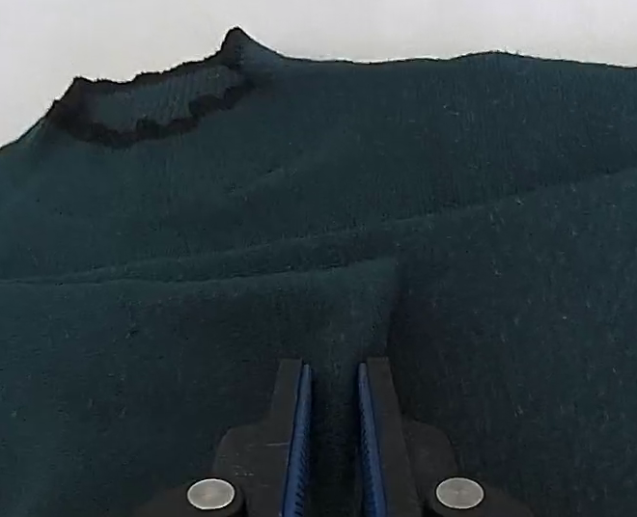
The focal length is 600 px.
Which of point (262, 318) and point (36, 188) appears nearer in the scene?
point (262, 318)

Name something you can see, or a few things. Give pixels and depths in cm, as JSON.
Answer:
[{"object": "dark green sweater", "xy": [448, 283], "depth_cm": 15.8}]

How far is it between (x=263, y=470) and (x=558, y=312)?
0.293 ft

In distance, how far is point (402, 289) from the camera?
0.161m

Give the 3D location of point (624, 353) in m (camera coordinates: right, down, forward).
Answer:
(0.075, 0.024, 0.133)

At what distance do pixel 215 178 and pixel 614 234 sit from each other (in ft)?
0.448

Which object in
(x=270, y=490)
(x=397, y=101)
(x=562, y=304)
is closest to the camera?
(x=270, y=490)

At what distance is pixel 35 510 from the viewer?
159 mm

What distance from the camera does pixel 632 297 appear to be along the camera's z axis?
0.456 feet

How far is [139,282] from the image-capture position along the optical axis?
0.191m

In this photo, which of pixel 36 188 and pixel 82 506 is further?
pixel 36 188

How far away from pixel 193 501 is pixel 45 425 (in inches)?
4.64

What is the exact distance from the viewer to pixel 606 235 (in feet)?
0.489

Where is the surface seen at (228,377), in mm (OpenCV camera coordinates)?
(-25, 33, 162)

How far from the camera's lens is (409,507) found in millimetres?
82

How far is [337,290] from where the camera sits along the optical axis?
0.534 ft

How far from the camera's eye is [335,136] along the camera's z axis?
0.677 ft

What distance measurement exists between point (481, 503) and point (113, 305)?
0.140 meters
